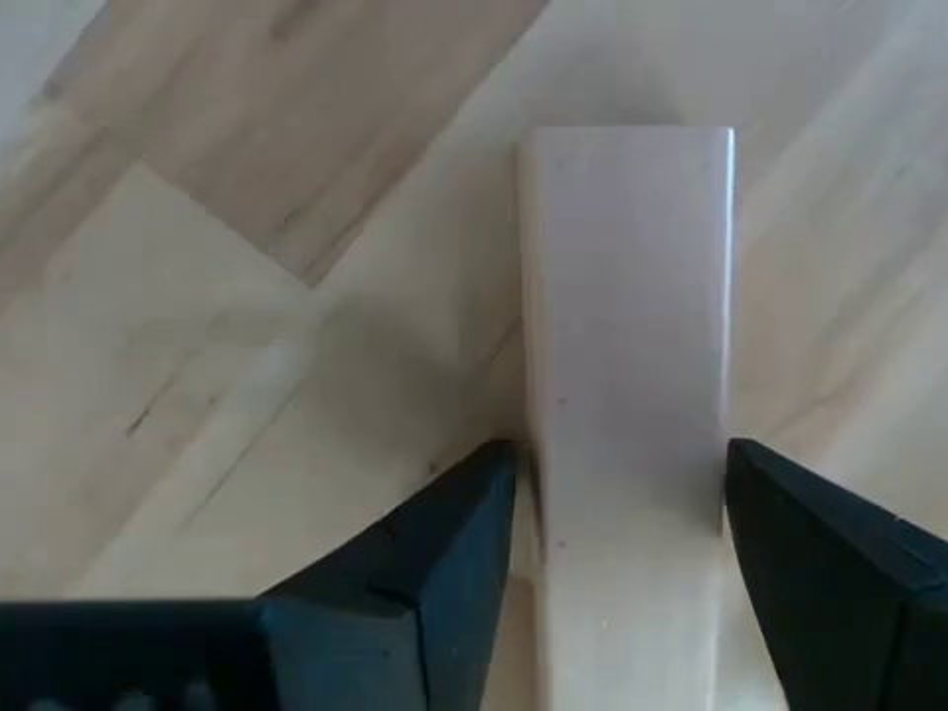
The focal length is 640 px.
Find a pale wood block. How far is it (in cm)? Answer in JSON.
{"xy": [625, 186], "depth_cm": 8.6}
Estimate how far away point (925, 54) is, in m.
0.10
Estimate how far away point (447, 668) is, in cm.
6.8
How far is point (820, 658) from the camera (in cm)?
7.4
